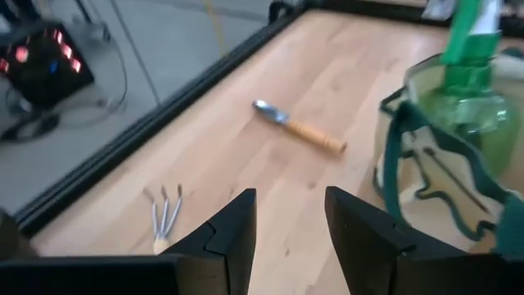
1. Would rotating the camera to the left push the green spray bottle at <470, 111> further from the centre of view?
Yes.
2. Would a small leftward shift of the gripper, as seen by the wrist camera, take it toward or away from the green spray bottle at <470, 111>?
Away from.
